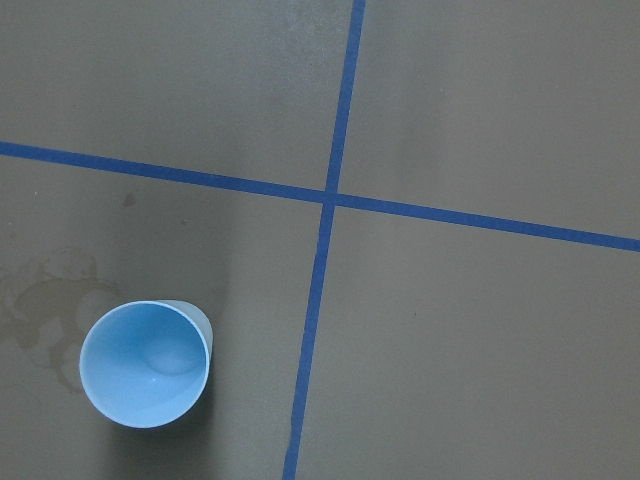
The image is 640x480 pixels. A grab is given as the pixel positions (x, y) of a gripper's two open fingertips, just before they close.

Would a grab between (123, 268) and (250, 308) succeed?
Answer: No

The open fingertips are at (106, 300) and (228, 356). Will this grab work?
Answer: Yes

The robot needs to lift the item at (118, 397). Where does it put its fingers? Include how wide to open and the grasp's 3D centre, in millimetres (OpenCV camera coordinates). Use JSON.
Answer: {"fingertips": [[110, 304], [202, 401]], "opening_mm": 90, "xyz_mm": [-110, 78, 312]}

